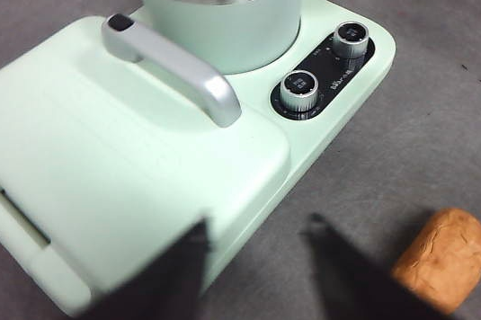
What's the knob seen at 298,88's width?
about 32 millimetres
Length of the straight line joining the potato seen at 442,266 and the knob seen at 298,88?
about 178 millimetres
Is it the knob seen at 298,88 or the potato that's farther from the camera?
the knob
